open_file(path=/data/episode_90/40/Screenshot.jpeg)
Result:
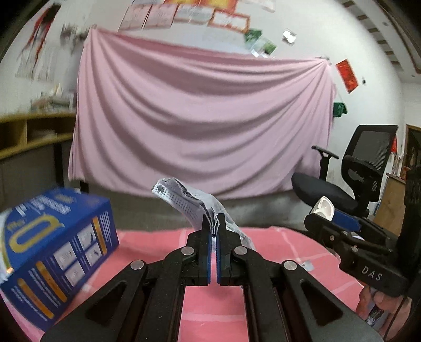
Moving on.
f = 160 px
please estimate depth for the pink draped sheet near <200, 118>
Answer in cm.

86.7 cm

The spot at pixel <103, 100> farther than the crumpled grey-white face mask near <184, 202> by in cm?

59.1 cm

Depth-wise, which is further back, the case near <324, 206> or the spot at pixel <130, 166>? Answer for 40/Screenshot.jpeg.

The spot at pixel <130, 166>

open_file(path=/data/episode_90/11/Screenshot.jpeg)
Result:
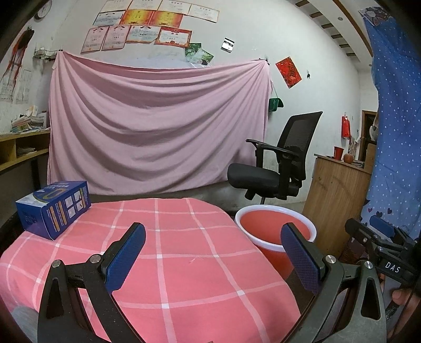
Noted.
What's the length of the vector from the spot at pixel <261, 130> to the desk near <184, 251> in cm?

130.2 cm

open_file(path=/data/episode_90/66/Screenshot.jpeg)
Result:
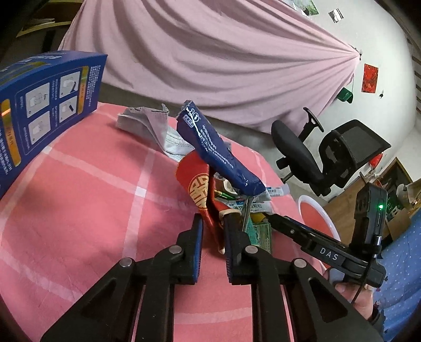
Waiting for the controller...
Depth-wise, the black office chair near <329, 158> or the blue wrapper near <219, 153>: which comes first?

The blue wrapper

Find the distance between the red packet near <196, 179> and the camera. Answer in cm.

12.2 cm

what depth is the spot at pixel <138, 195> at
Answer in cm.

15.8 cm

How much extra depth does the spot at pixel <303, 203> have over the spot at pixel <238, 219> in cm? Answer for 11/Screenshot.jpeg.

139.4 cm

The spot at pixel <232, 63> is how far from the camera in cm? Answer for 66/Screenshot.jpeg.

76.2 cm

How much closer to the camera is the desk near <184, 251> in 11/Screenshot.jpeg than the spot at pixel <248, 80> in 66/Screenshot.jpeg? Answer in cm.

57.9 cm

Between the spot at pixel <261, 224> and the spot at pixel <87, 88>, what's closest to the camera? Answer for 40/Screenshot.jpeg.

The spot at pixel <87, 88>

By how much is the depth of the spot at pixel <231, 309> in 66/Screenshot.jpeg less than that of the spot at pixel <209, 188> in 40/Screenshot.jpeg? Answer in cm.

87.2 cm

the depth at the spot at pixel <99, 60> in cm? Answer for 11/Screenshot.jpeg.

76.3 cm

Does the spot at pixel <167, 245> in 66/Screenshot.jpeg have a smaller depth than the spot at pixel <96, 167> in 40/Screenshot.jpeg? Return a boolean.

True

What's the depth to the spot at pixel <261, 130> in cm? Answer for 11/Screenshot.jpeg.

134.2 cm

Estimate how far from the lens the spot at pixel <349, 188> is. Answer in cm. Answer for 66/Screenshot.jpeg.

70.0 cm

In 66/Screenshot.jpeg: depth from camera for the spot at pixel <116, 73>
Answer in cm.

64.5 cm

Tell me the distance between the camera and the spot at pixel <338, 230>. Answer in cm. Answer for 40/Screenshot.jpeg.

10.8 cm

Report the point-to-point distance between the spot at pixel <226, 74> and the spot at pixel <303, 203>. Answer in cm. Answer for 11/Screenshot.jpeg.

178.1 cm

